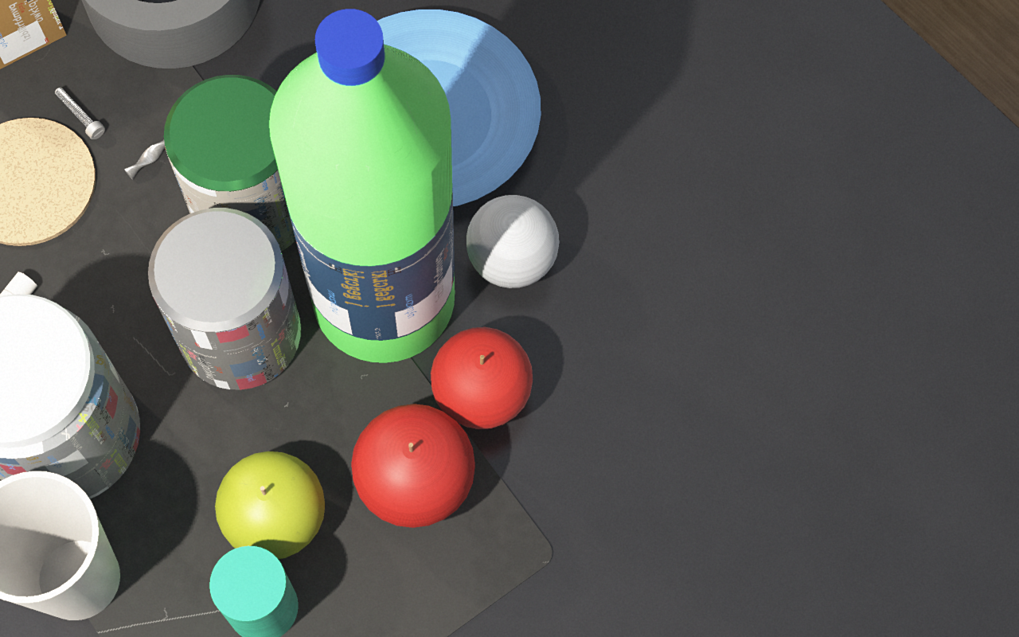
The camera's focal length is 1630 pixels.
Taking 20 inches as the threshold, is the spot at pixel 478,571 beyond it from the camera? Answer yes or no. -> Yes
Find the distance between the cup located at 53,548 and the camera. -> 37.1 inches
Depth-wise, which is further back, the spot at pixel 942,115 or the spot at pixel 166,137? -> The spot at pixel 942,115
